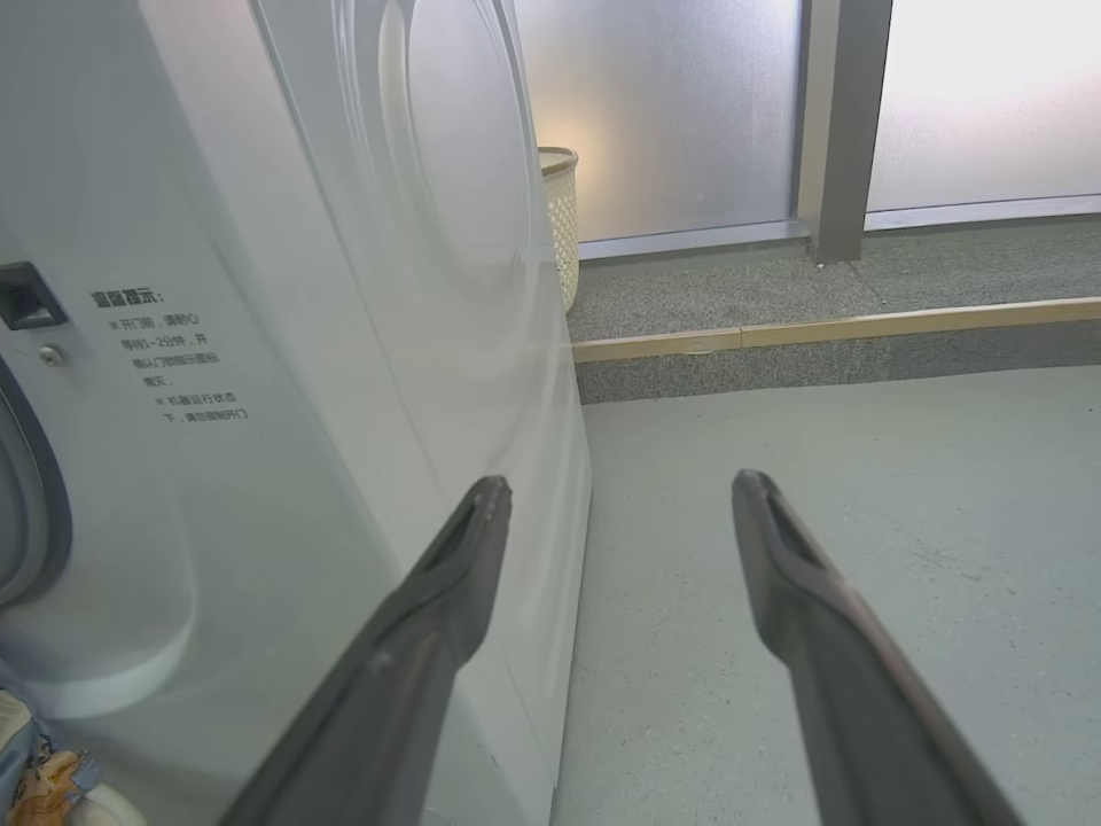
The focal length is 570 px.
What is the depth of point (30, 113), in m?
0.134
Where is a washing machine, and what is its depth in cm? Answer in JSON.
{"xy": [228, 302], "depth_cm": 16.1}
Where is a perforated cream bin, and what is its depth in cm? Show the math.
Position in the image: (560, 158)
Edges: (556, 146), (578, 279)
Span in the image = sqrt((578 - 556)^2 + (279 - 146)^2) = 135 px
Actual span: about 21.5 cm
Distance = focal length * actual span / span in the image = 570 * 21.5 / 135 = 90.8 cm
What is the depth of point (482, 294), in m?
0.358
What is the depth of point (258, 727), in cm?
30.6
